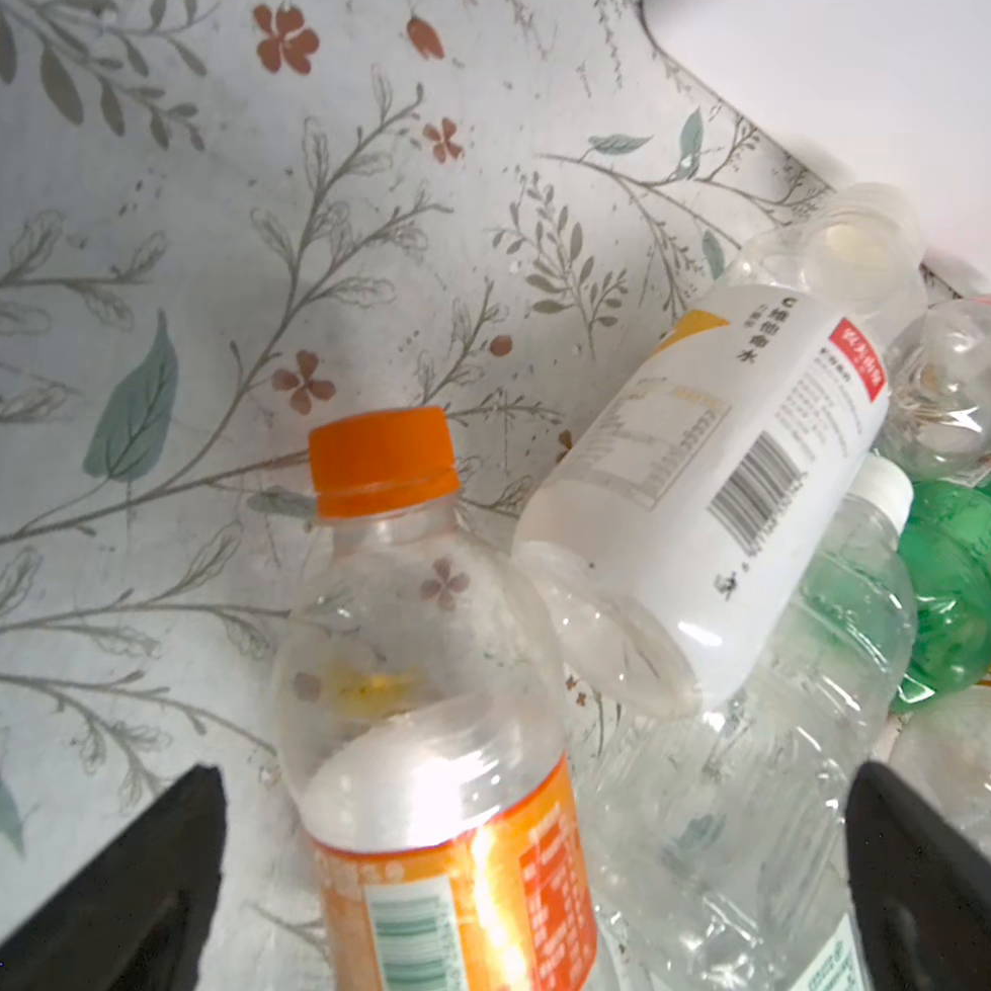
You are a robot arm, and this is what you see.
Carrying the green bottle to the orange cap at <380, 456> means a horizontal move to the left in the frame.
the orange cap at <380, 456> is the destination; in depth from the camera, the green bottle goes closer
